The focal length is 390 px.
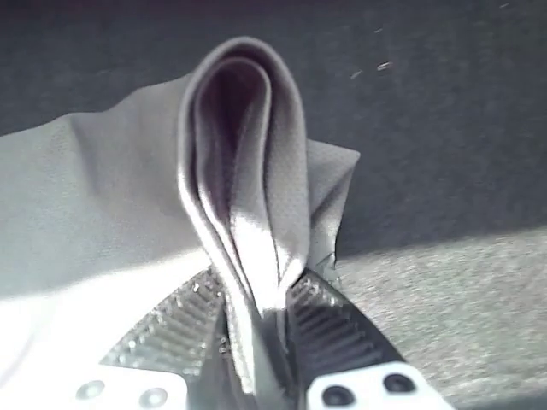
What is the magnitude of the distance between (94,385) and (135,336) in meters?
0.015

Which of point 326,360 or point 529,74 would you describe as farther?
point 529,74

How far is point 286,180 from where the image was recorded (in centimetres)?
11.8

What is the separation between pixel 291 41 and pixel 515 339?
0.178m

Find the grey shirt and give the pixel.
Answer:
(102, 213)

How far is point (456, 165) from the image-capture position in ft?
0.606

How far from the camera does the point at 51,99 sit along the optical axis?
0.558 feet

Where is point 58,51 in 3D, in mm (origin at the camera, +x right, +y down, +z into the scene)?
(-92, -65, 170)

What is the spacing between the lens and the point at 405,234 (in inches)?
7.20

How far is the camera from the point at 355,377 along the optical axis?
0.073 metres

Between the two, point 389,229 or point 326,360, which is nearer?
point 326,360

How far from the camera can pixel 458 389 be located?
0.610 feet

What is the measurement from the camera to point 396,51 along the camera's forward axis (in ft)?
0.597

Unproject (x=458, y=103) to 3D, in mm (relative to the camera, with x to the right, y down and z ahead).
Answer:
(90, -45, 185)

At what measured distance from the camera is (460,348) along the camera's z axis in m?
0.186

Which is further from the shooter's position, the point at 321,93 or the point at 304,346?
the point at 321,93

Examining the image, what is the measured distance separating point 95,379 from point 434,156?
16.6 centimetres

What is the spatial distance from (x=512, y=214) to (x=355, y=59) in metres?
0.105
